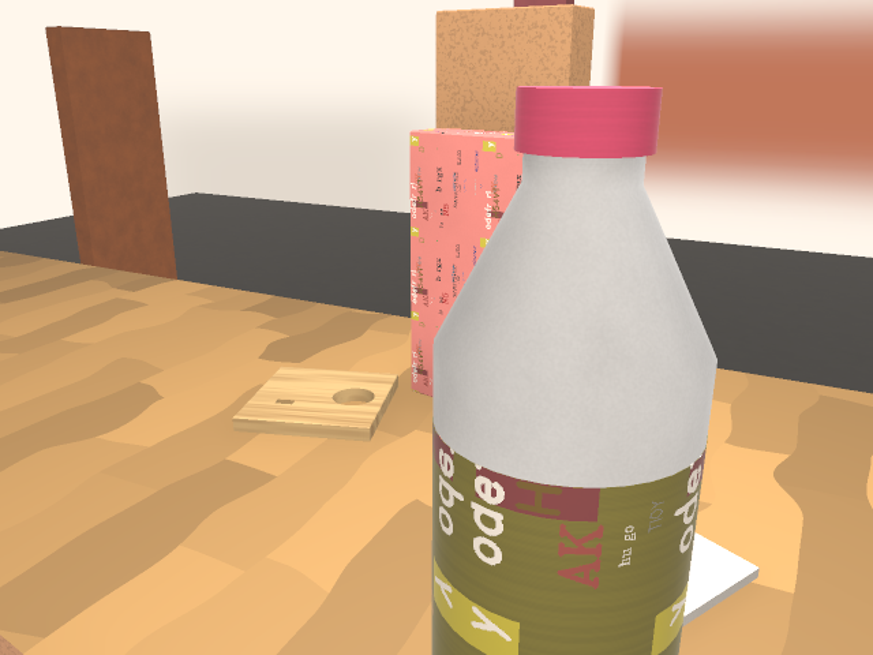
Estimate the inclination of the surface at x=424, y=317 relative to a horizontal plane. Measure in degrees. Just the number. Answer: 90
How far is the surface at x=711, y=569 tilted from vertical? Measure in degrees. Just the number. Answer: 90
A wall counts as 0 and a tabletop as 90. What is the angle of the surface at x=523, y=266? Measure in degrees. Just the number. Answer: 27
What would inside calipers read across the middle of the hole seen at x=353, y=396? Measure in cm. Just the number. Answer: 2.5
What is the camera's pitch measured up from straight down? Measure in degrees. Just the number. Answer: 71
